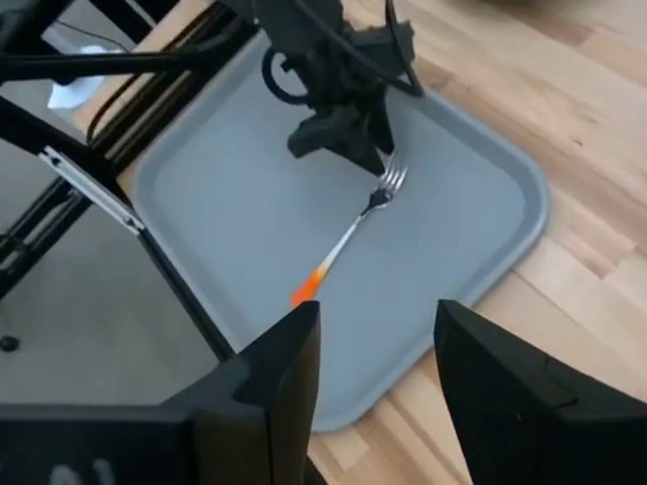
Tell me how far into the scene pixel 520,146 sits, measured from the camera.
45.2 centimeters.
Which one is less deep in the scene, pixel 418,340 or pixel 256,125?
Pixel 418,340.
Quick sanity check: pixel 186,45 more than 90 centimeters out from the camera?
No.
